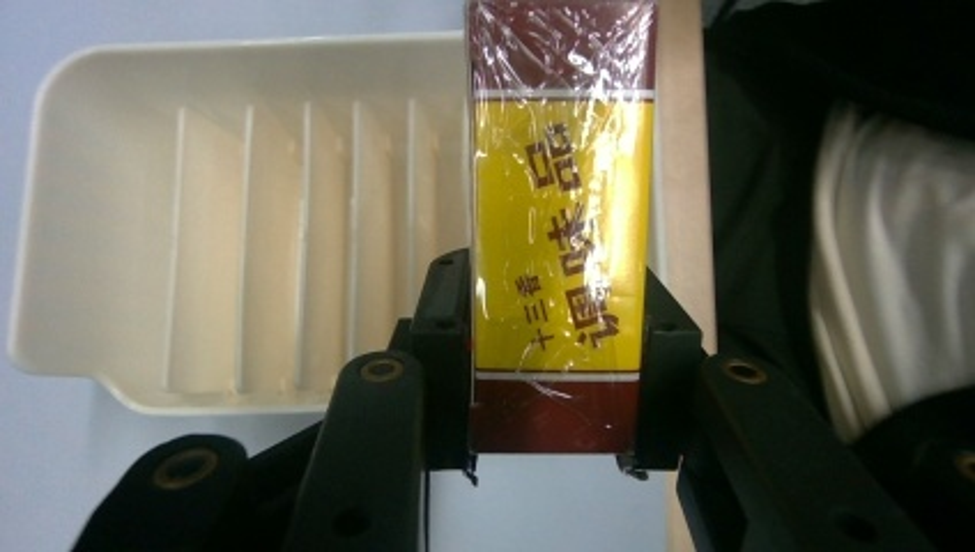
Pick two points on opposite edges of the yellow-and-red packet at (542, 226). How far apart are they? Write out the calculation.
True size ~ 2.6 cm
Endpoints: (474, 226), (647, 226)
Size in the image = 647 - 474 = 173 px
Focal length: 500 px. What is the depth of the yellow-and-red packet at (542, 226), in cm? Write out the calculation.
Distance = focal length * true size / size in the image = 500 * 2.6 / 173 = 7.5 cm
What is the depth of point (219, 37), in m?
0.299
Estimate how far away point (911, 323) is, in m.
0.260
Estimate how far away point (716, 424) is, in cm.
6.5
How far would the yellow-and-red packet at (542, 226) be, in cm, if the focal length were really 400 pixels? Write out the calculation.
Distance = focal length * true size / size in the image = 400 * 2.6 / 173 = 6.0 cm
